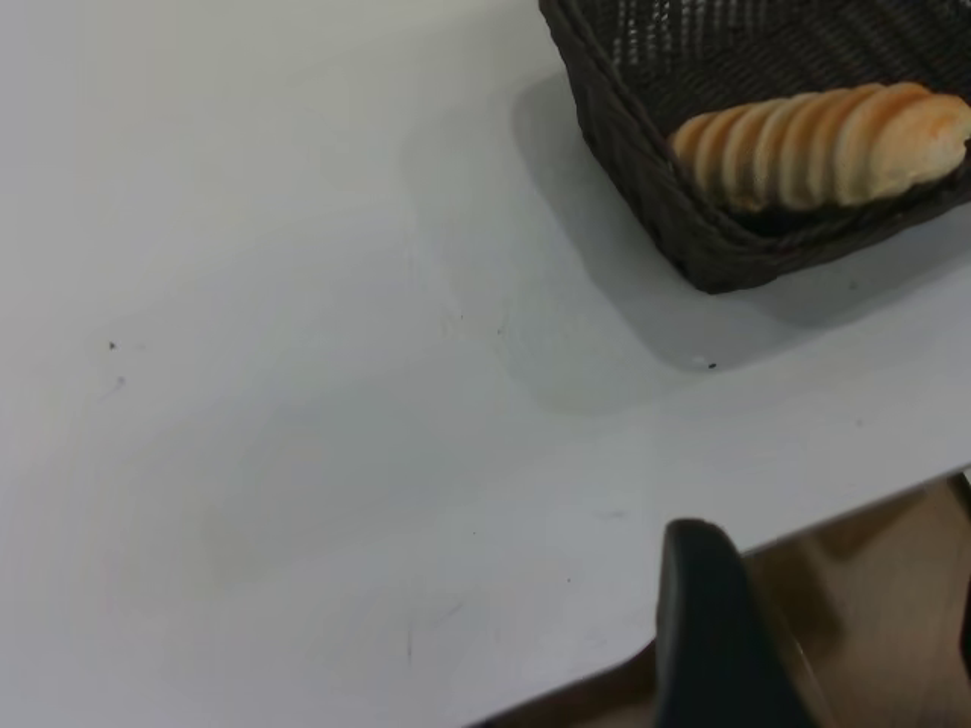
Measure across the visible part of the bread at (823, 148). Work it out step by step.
Actual size: about 4.9 cm
Edges: (815, 93), (832, 205)
Size in the image = sqrt((832 - 815)^2 + (205 - 93)^2) = 113 px
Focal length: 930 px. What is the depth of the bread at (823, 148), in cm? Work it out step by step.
Depth = focal length * actual size / size in the image = 930 * 4.9 / 113 = 40.3 cm
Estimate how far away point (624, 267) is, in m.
0.48
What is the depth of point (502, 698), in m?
0.40
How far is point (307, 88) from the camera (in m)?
0.53
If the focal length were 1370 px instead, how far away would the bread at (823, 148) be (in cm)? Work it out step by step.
Depth = focal length * actual size / size in the image = 1370 * 4.9 / 113 = 59.4 cm
